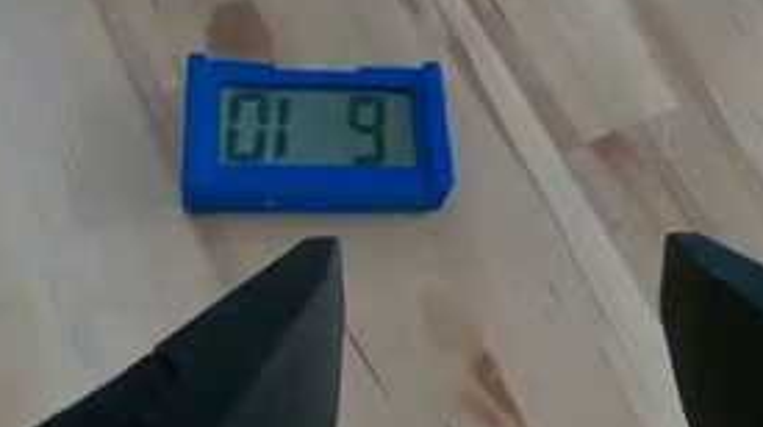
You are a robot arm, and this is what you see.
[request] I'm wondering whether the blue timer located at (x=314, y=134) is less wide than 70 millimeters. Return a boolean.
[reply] true
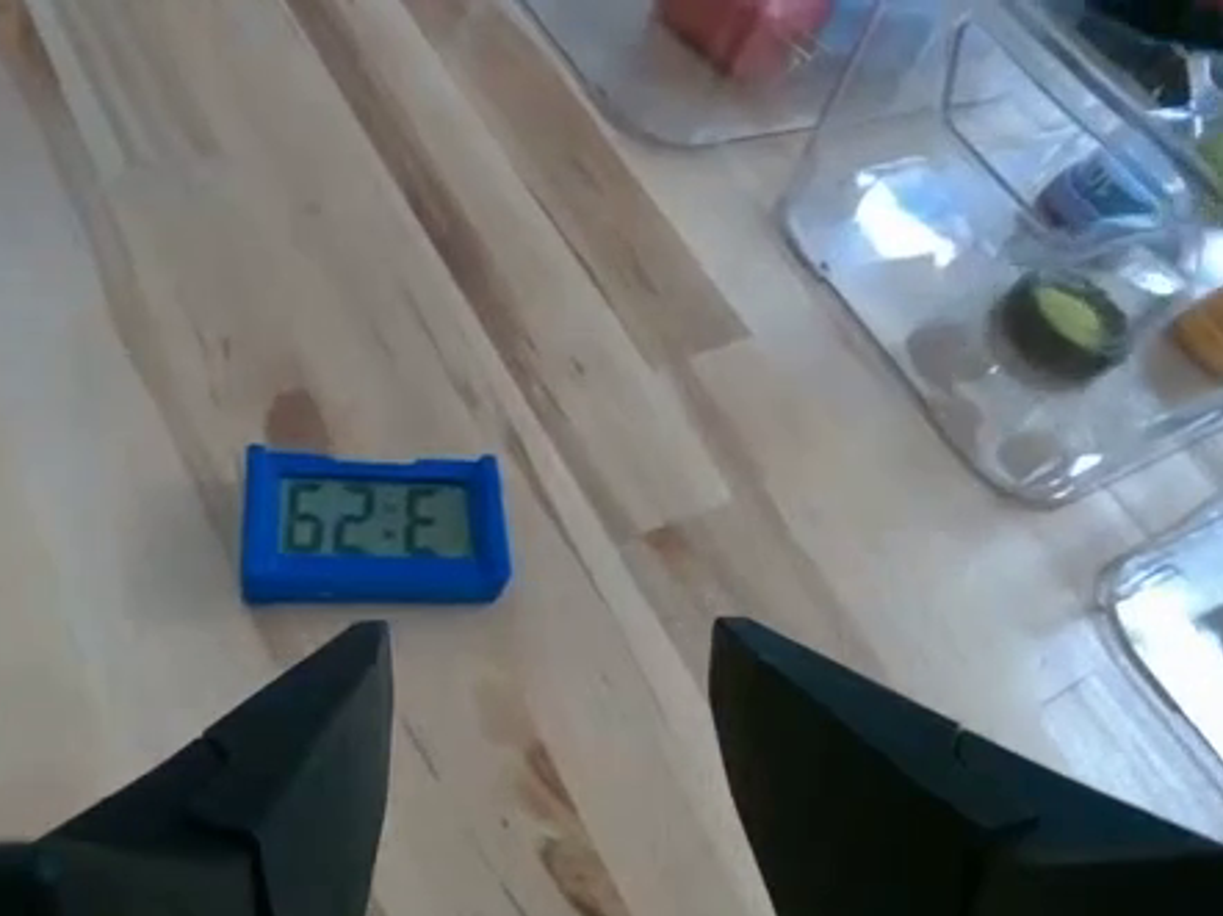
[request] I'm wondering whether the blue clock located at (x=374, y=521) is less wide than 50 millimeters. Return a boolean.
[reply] true
